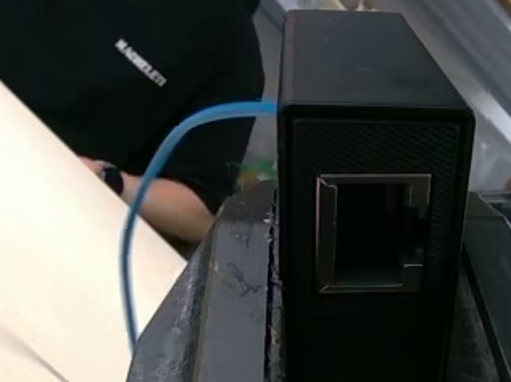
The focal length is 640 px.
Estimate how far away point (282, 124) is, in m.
0.07
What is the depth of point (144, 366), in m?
0.06
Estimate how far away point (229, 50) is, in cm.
91.4
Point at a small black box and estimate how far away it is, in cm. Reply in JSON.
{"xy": [376, 128], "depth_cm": 6.7}
